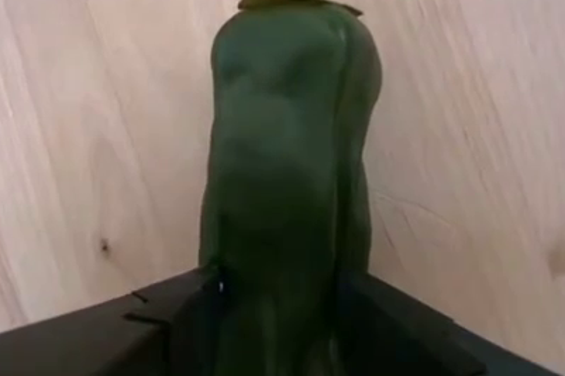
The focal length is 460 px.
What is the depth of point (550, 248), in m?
0.108
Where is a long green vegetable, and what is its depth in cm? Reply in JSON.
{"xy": [296, 57], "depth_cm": 9.3}
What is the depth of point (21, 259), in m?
0.114
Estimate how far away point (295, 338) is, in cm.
9.9
